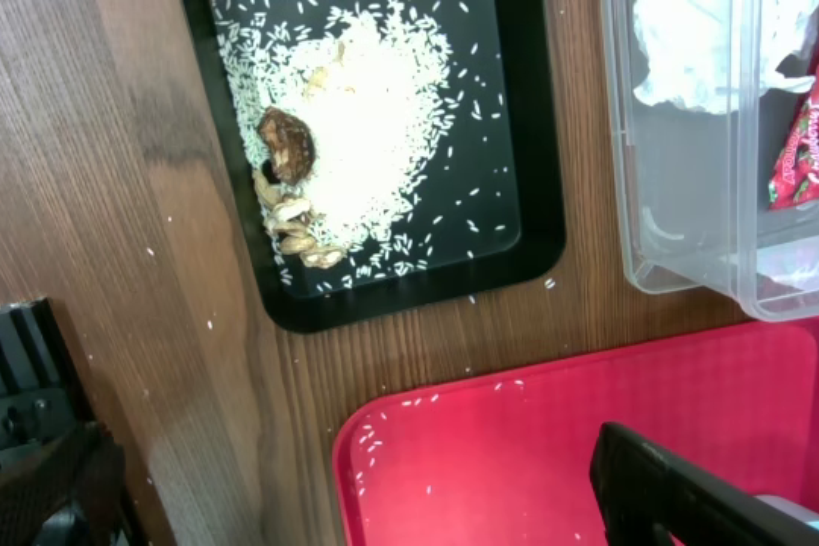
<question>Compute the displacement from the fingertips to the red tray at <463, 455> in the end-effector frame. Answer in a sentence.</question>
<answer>Measured from the fingertips in the gripper frame, the red tray at <463, 455> lies 82 millimetres right, 221 millimetres down and 209 millimetres forward.</answer>
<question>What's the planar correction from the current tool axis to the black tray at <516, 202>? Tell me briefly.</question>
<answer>Move 108 millimetres right and 31 millimetres down.</answer>
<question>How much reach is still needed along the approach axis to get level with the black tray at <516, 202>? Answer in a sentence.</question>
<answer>The fingertips would draw even with the black tray at <516, 202> after a forward move of 252 millimetres.</answer>
